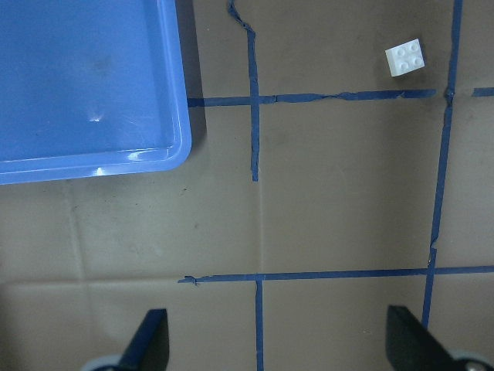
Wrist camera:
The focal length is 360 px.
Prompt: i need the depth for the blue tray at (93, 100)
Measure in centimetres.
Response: It's roughly 43.7 cm from the lens.

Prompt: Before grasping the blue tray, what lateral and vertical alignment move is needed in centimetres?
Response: Translate 20.1 cm to the left and 12.9 cm up.

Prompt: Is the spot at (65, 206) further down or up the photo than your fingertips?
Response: In the photo, the spot at (65, 206) appears further up.

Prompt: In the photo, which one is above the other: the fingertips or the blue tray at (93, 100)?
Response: In the photo, the blue tray at (93, 100) is above the fingertips.

